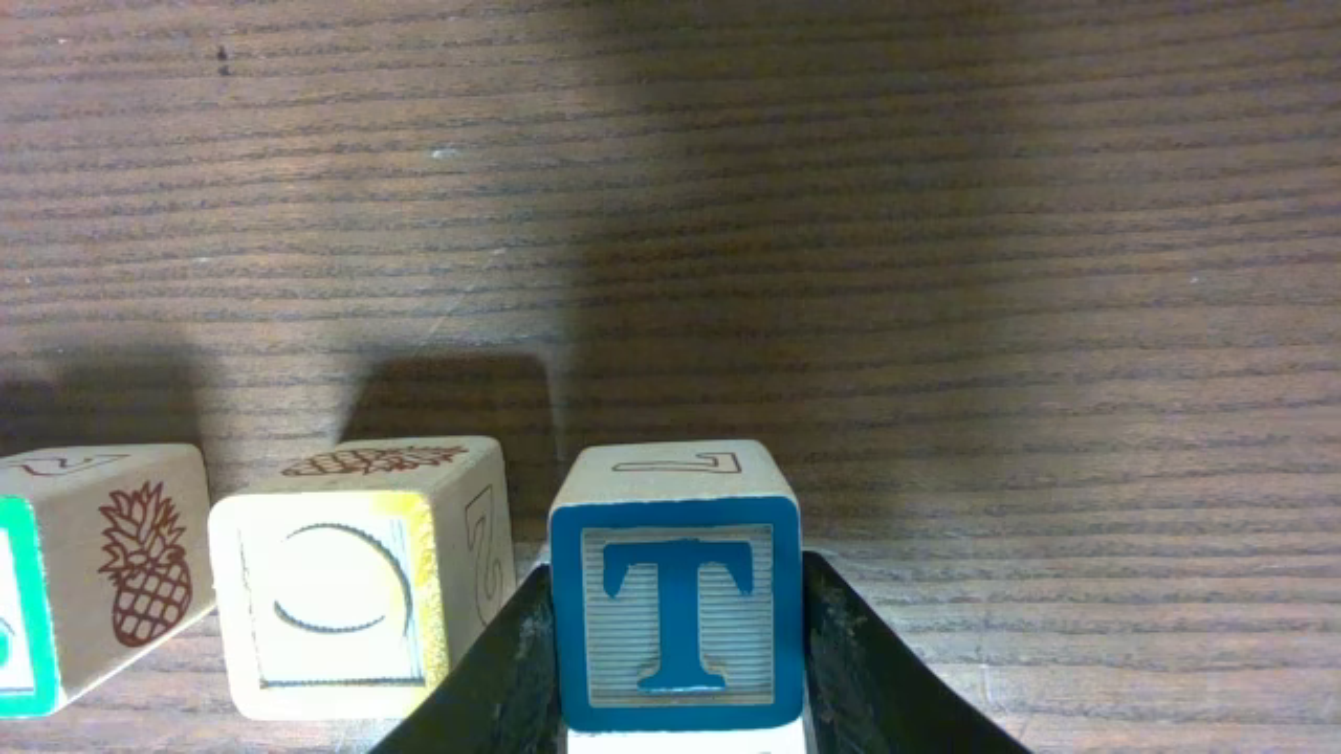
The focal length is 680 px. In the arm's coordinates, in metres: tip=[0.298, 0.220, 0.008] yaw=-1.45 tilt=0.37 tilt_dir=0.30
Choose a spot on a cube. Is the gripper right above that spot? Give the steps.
Cube: pixel (673, 514)
Spot straight below the gripper: (662, 623)
Gap right in the image ≈ 0.002 m
Gap up in the image ≈ 0.020 m
Image right, in the arm's axes = (cos(yaw), sin(yaw)) = (cos(-1.45), sin(-1.45)) = (0.121, -0.993)
Image up, in the arm's axes = (-sin(yaw), cos(yaw)) = (0.993, 0.121)
Move = gap right · image right + gap up · image up = 0.002 · (0.121, -0.993) + 0.020 · (0.993, 0.121) = (0.020, 0.000) m
Goal = tip + move = (0.298, 0.220) + (0.020, 0.000) = (0.318, 0.220) m
Distance to move = √(0.020² + 0.000²) = 0.02000 m
Lined up (within 0.02 m)? 0.02000 ≥ 0.02, so no
